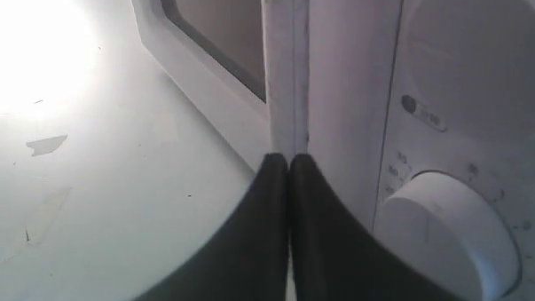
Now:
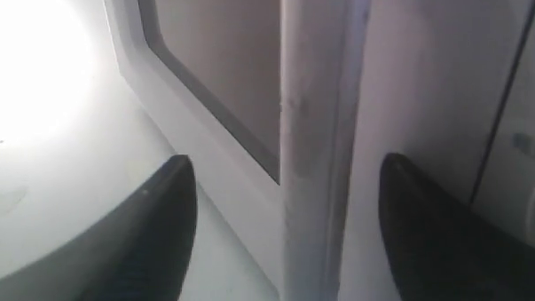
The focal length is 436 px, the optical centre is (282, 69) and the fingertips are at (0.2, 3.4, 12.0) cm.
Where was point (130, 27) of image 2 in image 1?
out of view
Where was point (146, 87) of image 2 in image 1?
[165, 49]
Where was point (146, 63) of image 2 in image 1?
[165, 28]
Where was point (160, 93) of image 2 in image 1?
[177, 52]
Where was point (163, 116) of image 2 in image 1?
[180, 72]
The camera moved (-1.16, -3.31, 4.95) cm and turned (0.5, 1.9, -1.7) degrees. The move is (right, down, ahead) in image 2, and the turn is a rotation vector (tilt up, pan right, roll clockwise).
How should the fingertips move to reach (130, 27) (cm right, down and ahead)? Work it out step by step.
In image 1: out of view, so can't triangulate
Estimated depth ≈ 35.1 cm
Right of the camera ≈ -12.1 cm
Down from the camera ≈ -3.3 cm
From the fingertips = (right, down, depth) − fingertips = (-12.1, -3.3, 35.1) − (0.2, 3.4, 12.0) = (-12.3, -6.7, 23.1) cm
If I closed now, would that point be between the fingertips? no
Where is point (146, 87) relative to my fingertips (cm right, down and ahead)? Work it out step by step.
In image 1: (165, 49)
Lens distortion: small
Corrected for the turn = (165, 49) rotated by (-0.5, -1.9, 1.7) degrees = (150, 49)
Shift in y = 49 − 87 = -38 px
Pixels from centre = 49 − 69 = -20 px
Depth = (focal length × move down − pixels from centre × move ahead) / shift = (436 × (-3.31) − (-20) × 4.95) / (-38) = (-1443.16 − (-99)) / (-38) = -1344.16 / (-38) = 35.4 cm
Right of the camera = (x − centre x) × depth / focal length = (146 − 282) × 35.4 / 436 = -11.0 cm
Down from the camera = (y − centre y) × depth / focal length = (87 − 69) × 35.4 / 436 = 1.5 cm
From the fingertips = (right, down, depth) − fingertips = (-11.0, 1.5, 35.4) − (0.2, 3.4, 12.0) = (-11.2, -1.9, 23.4) cm
If I closed now, would that point be between the fingertips? no
